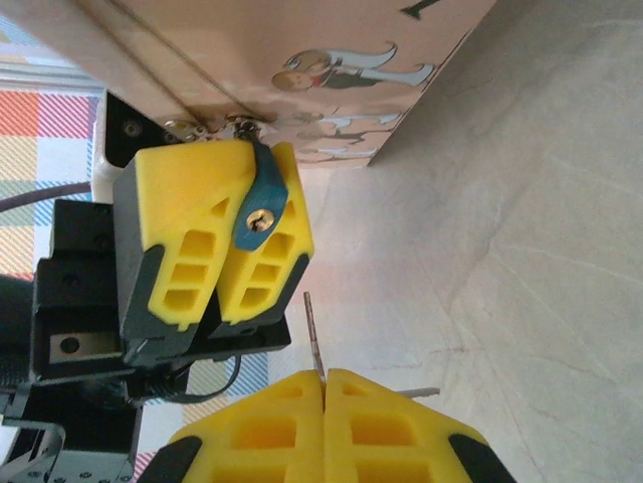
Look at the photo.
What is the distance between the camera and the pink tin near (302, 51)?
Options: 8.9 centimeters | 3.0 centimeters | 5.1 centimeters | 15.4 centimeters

8.9 centimeters

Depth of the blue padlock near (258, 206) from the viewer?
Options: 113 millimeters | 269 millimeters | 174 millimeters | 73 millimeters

113 millimeters

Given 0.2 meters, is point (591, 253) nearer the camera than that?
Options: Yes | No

Yes

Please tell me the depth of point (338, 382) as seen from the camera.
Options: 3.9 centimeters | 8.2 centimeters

8.2 centimeters

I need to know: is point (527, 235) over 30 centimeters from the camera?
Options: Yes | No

No

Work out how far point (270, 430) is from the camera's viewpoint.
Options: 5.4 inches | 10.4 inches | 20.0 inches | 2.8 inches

2.8 inches

